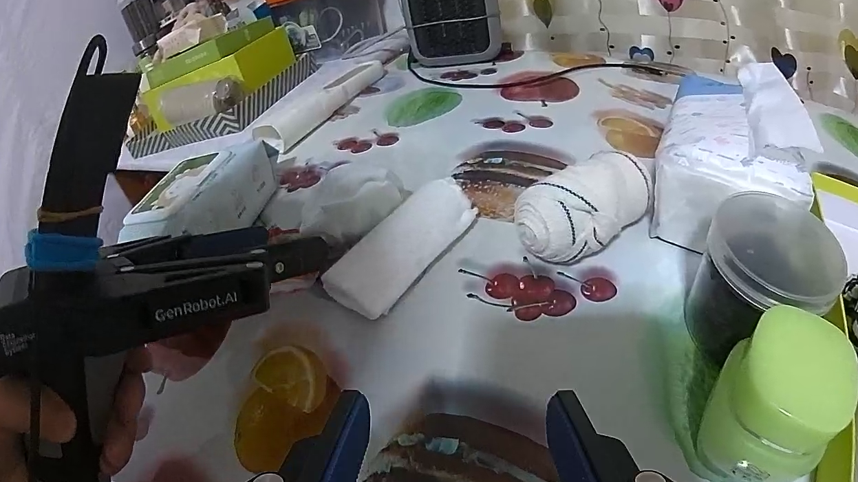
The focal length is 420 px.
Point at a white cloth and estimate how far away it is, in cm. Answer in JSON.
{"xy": [569, 216], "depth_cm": 20.1}
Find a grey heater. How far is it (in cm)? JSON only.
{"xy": [451, 5], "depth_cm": 42.4}
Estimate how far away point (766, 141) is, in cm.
15.5
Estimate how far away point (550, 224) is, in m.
0.20
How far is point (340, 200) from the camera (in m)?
0.22
